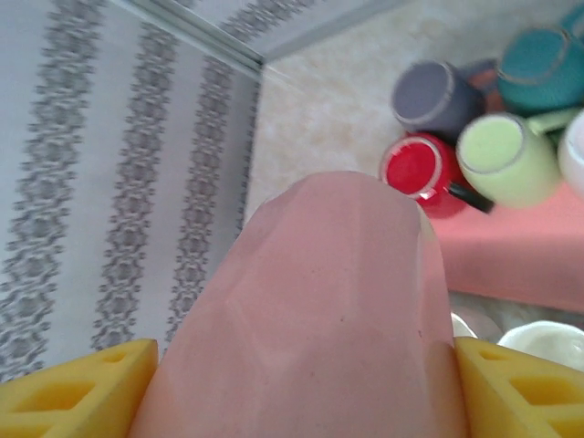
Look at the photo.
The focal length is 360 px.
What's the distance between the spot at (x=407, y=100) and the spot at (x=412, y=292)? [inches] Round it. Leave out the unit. 14
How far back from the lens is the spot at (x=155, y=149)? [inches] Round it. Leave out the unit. 26
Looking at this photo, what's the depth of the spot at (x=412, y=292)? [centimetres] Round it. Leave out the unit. 9
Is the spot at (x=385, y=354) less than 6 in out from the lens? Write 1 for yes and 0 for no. 1
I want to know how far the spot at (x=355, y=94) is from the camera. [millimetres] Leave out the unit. 578
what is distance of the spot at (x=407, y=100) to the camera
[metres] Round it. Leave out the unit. 0.41
